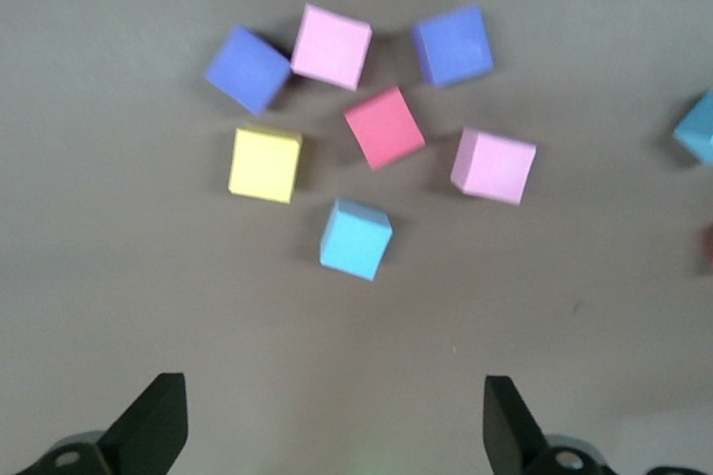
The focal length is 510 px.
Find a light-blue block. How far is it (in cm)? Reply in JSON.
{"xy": [357, 230], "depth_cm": 52.0}
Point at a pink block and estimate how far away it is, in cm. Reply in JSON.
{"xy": [331, 42], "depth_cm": 47.1}
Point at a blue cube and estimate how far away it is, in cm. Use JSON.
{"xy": [450, 39], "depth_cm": 47.9}
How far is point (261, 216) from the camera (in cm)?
57.5
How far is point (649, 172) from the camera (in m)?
0.591
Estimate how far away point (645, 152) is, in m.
0.585
